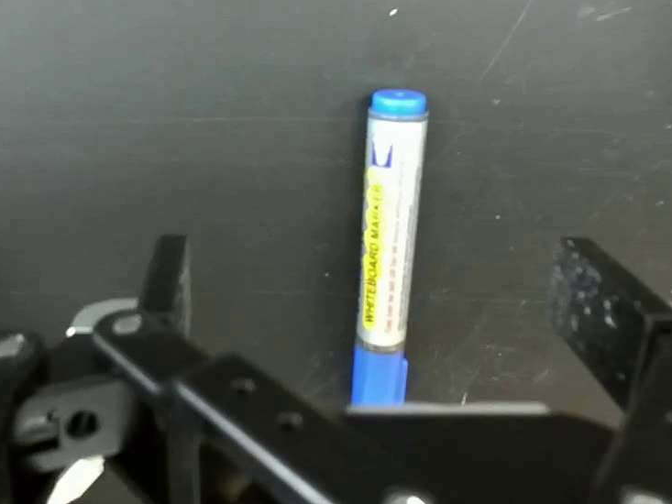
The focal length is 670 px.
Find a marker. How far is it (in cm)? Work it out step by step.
Pixel: (397, 116)
Edges: (362, 246), (412, 250)
Size in the image = √((412 − 362)² + (250 − 246)²) = 50 px
Real size ≈ 1.7 cm
Depth = focal length × real size / size in the image = 670 × 1.7 / 50 = 22.8 cm
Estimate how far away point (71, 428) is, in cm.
11.3
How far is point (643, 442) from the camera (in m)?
0.080
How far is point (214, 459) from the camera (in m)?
0.098
